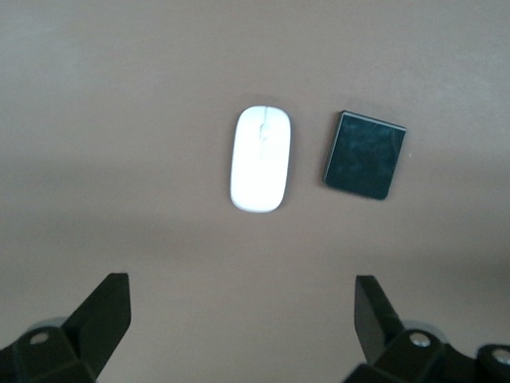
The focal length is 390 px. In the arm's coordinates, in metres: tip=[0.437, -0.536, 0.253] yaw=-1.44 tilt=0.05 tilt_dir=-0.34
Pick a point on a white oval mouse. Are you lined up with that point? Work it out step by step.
White oval mouse: pixel (261, 133)
Where the gripper would land: (252, 202)
Gap right in the picture ≈ 0.011 m
Gap up in the picture ≈ 0.071 m
Picture right, in the arm's axes = (cos(yaw), sin(yaw)) = (cos(-1.44), sin(-1.44)) = (0.130, -0.991)
Picture up, in the arm's axes = (-sin(yaw), cos(yaw)) = (0.991, 0.130)
Move = gap right × picture right + gap up × picture up = 0.011 × (0.130, -0.991) + 0.071 × (0.991, 0.130) = (0.072, -0.002) m
Goal = tip + move = (0.437, -0.536) + (0.072, -0.002) = (0.509, -0.538) m
Distance to move = √(0.072² + (-0.002)²) = 0.072 m
Lined up (within 0.02 m)? 0.072 ≥ 0.02, so no
